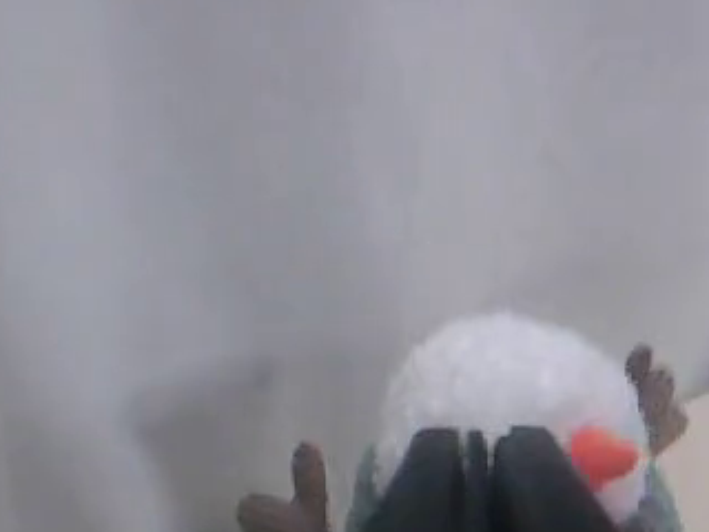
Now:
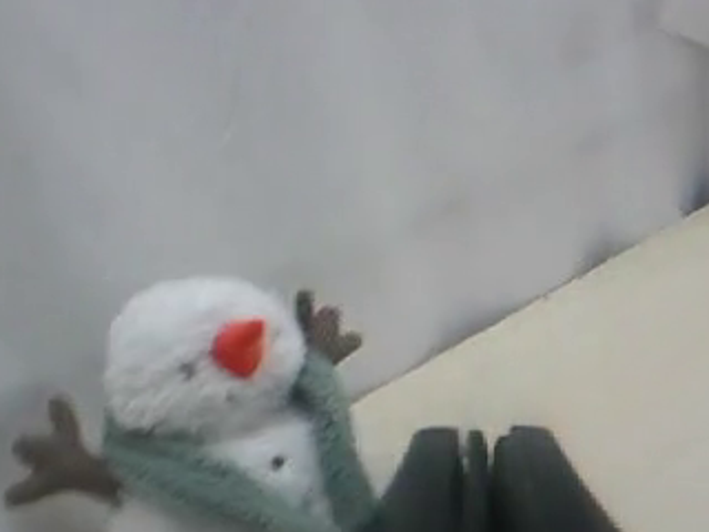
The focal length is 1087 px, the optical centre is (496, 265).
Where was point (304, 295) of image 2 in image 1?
[641, 356]
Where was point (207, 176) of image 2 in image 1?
[529, 137]
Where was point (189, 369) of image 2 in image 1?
hidden
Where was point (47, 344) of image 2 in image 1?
[283, 328]
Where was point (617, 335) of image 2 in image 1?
out of view
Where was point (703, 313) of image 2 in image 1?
out of view
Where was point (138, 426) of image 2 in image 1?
out of view
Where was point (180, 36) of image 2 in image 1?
out of view
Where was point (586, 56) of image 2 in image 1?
out of view
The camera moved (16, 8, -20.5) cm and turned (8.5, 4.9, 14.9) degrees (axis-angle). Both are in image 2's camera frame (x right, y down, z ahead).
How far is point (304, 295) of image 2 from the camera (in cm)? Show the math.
Match in image 1: (641, 356)
Lens distortion: small
Without the rotation = (641, 356) rotated by (-8.5, -4.9, -14.9) degrees = (590, 489)
Shift in x = 590 - 304 = 286 px
Pixels from centre = 590 - 496 = 94 px
Depth = (focal length * move right - pixels from centre * move ahead) / shift = (1087 * 16 - 94 * (-20.5)) / 286 = (17392 - (-1927)) / 286 = 19319 / 286 = 67.5 cm
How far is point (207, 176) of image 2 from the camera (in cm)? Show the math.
Match in image 1: (529, 137)
Lens distortion: small
Without the rotation = (529, 137) rotated by (-8.5, -4.9, -14.9) degrees = (424, 305)
Shift in x = 424 - 207 = 217 px
Pixels from centre = 424 - 496 = -72 px
Depth = (focal length * move right - pixels from centre * move ahead) / shift = (1087 * 16 - (-72) * (-20.5)) / 217 = (17392 - 1476) / 217 = 15916 / 217 = 73.3 cm
